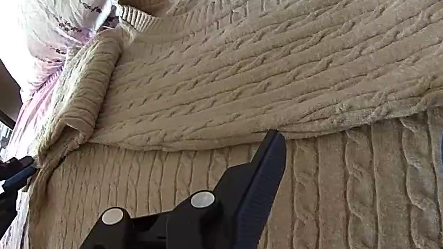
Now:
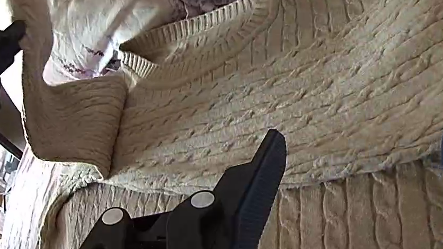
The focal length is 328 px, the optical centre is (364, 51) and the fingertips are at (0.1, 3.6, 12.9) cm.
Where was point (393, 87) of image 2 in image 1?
[423, 28]
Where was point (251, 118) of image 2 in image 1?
[262, 64]
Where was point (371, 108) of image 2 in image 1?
[400, 49]
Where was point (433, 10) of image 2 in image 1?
out of view
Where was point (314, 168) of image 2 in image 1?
[337, 113]
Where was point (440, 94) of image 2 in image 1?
out of view
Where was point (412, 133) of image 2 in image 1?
out of view
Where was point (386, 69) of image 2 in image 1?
[415, 9]
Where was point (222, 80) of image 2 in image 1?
[229, 28]
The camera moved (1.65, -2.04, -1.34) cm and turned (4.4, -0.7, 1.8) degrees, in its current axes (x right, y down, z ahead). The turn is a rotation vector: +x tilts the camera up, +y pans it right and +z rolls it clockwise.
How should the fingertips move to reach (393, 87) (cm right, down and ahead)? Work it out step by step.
Same point in image 1: (423, 28)
Lens distortion: small
Corrected for the turn = (423, 28) rotated by (-4.4, 0.7, -1.8) degrees = (427, 51)
Disparity in y = 51 - 87 = -36 px
Pixels from centre = 51 - 51 = 0 px
Depth = (focal length * move down - pixels from centre * move ahead) / disparity = (328 * (-2.04) - 0 * (-1.34)) / (-36) = (-669.12 - 0) / (-36) = -669.12 / (-36) = 18.6 cm
Right of the camera = (x - centre x) * depth / focal length = (393 - 364) * 18.6 / 328 = 1.6 cm
Down from the camera = (y - centre y) * depth / focal length = (87 - 51) * 18.6 / 328 = 2.0 cm
Offset = (right, down, depth) - fingertips = (1.6, 2.0, 18.6) - (0.1, 3.6, 12.9) = (1.5, -1.6, 5.7) cm
Would closing now pinch that exact spot? no
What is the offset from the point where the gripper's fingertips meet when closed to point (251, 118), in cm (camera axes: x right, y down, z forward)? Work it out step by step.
Same point in image 1: (262, 64)
Lens distortion: too large to triangulate
Depth ~ 21.7 cm
Right of the camera ~ -7.9 cm
Down from the camera ~ 4.8 cm
Offset = (right, down, depth) - fingertips = (-7.9, 4.8, 21.7) - (0.1, 3.6, 12.9) = (-8.0, 1.2, 8.8) cm
Would closing now pinch that exact spot? no
